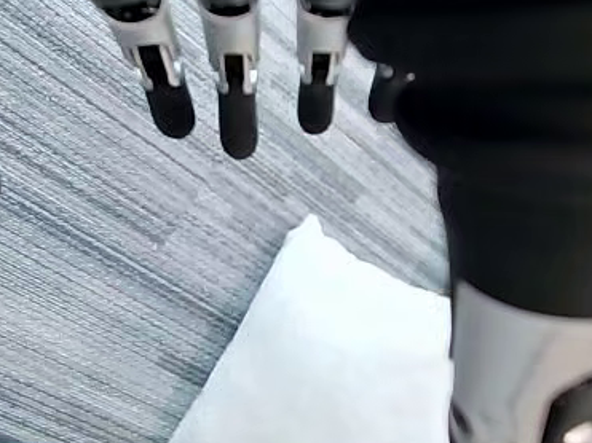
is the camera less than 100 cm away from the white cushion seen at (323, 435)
Yes.
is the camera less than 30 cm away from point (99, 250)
No.
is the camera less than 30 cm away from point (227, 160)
No.
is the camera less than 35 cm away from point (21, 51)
No.
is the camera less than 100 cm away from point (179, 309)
Yes.
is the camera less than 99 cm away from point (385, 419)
Yes.
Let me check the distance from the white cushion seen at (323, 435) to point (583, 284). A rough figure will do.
About 43 cm apart.
